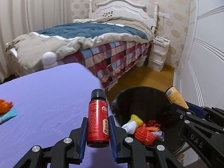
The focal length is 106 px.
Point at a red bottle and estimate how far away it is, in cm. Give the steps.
Location: (97, 121)
Endpoints: (87, 118), (108, 118)
Size in pixels = 108 − 87 = 21 px
Real size ≈ 2.2 cm
Distance = focal length × real size ÷ size in pixels = 106 × 2.2 ÷ 21 = 11.1 cm
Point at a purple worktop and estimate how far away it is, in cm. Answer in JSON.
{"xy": [36, 99], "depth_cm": 22.2}
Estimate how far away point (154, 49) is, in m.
1.436
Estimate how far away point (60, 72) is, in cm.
30.7
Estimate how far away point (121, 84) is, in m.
1.295
